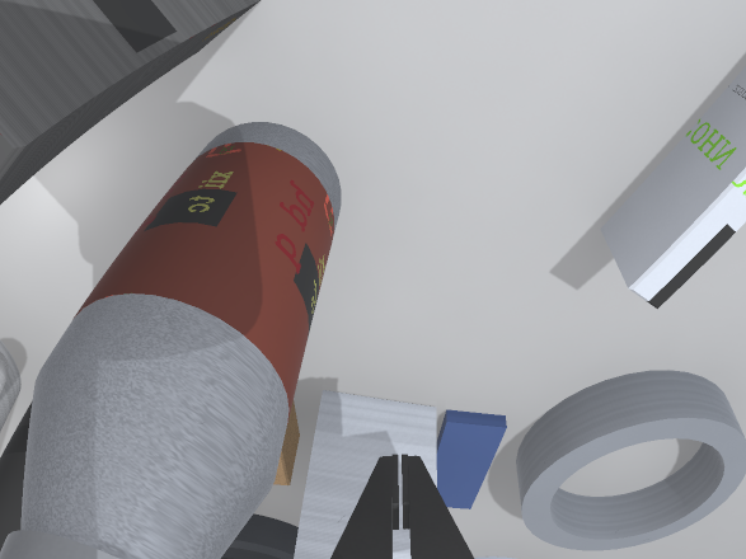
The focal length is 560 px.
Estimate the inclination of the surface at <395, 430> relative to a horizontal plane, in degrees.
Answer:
90 deg.
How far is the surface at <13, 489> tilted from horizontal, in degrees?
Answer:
90 deg.
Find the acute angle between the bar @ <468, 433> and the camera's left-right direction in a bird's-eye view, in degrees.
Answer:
84 deg.
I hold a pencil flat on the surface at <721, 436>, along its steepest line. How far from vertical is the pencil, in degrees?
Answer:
90 deg.
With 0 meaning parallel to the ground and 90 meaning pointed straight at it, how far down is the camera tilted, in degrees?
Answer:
54 deg.
